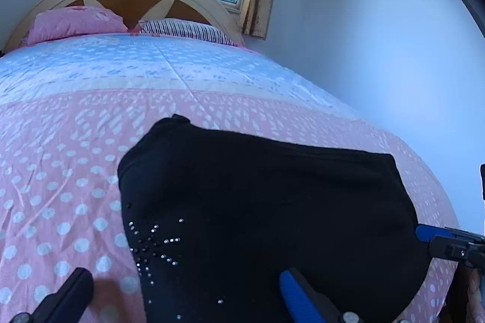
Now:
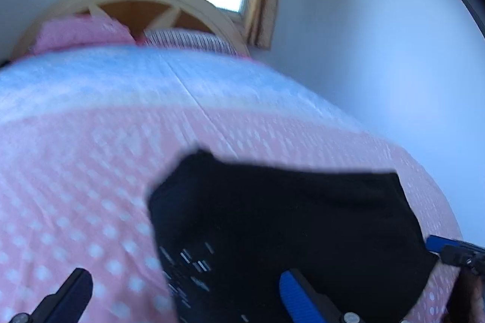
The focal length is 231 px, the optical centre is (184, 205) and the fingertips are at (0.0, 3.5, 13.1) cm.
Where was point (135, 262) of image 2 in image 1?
[105, 241]
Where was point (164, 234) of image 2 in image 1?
[134, 208]
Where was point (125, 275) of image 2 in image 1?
[93, 254]
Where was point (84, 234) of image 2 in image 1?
[55, 213]
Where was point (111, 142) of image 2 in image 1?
[93, 124]
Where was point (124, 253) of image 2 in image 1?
[94, 231]
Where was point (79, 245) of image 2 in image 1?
[49, 223]
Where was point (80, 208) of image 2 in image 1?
[54, 187]
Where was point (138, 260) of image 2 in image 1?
[108, 239]
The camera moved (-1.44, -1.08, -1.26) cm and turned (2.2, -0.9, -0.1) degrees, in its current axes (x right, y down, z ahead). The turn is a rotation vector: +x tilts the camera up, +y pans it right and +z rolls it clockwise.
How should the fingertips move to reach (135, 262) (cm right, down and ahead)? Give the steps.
In image 1: (105, 241)
Lens distortion: too large to triangulate
Depth ≈ 14.7 cm
Right of the camera ≈ -3.2 cm
Down from the camera ≈ 3.8 cm
From the fingertips = (right, down, depth) − fingertips = (-3.2, 3.8, 14.7) − (0.0, 3.5, 13.1) = (-3.2, 0.3, 1.6) cm
Between the fingers? no
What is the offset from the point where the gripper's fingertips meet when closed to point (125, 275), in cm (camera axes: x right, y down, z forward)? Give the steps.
In image 1: (93, 254)
Lens distortion: too large to triangulate
Depth ≈ 13.9 cm
Right of the camera ≈ -3.7 cm
Down from the camera ≈ 4.5 cm
From the fingertips = (right, down, depth) − fingertips = (-3.7, 4.5, 13.9) − (0.0, 3.5, 13.1) = (-3.7, 1.0, 0.8) cm
Between the fingers? maybe
